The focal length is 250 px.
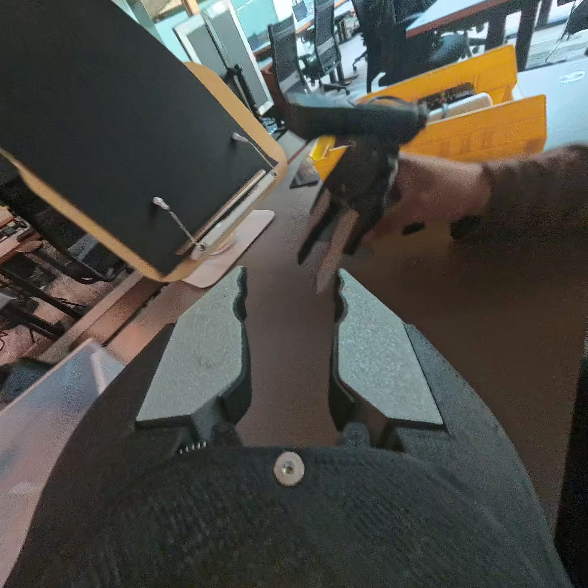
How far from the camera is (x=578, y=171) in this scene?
223mm

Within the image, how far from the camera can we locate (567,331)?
21.9 cm

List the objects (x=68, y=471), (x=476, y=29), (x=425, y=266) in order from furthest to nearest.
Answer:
1. (x=476, y=29)
2. (x=425, y=266)
3. (x=68, y=471)

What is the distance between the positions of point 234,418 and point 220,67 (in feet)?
3.55

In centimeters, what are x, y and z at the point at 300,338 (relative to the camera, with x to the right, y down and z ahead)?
(0.8, 5.5, 31.6)

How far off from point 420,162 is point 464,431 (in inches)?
9.92

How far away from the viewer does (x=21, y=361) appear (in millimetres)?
366

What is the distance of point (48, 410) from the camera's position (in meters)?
0.30

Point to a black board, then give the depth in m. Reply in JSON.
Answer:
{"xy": [121, 128], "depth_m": 0.351}

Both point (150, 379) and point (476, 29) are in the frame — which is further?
point (476, 29)

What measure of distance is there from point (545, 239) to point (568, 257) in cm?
2.9

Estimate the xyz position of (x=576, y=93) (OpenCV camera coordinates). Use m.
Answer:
(0.461, -0.327, 0.415)

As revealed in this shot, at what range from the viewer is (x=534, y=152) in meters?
0.31

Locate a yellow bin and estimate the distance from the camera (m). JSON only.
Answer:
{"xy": [473, 135], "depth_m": 0.317}

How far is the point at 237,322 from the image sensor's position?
92 millimetres

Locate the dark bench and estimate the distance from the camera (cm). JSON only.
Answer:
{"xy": [463, 317], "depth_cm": 25.8}

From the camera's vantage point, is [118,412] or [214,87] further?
[214,87]

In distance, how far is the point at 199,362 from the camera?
3.04 inches

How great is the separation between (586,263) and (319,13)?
12.950ft

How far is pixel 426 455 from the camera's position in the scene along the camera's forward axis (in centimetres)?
5.6
